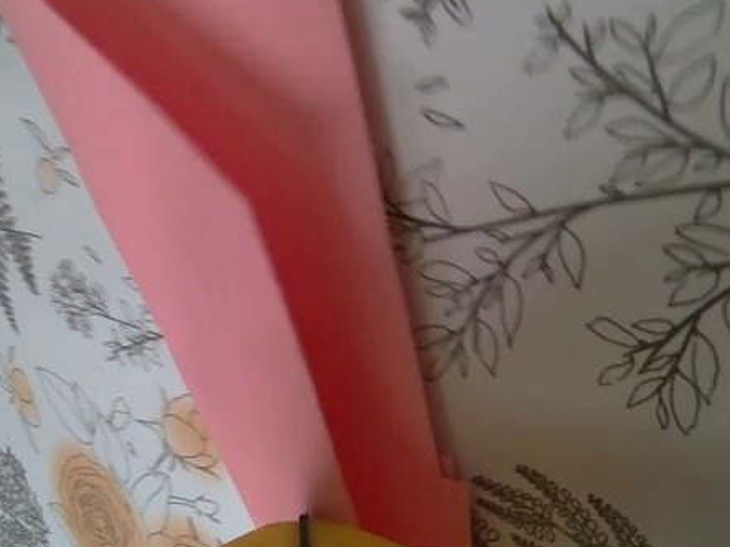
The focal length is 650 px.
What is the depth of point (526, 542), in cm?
8.9
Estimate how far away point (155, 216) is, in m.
0.10
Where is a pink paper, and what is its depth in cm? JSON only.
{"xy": [180, 35], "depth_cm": 8.9}
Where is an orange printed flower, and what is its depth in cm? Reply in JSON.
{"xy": [187, 437], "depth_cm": 13.4}
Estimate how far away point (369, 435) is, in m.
0.09
